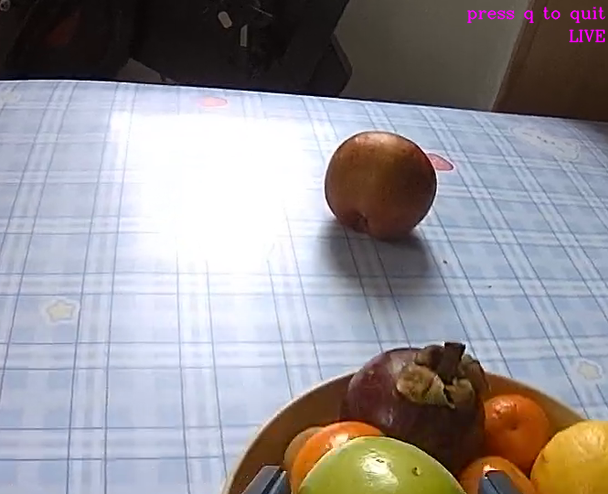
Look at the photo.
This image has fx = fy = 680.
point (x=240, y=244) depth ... 40.0cm
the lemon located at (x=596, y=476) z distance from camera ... 22.5cm
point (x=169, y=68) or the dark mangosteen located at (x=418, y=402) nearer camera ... The dark mangosteen located at (x=418, y=402)
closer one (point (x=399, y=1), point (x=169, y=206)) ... Point (x=169, y=206)
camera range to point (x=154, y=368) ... 31.9cm
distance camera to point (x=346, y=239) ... 42.0cm
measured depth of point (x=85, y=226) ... 39.1cm
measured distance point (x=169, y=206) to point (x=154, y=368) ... 13.0cm
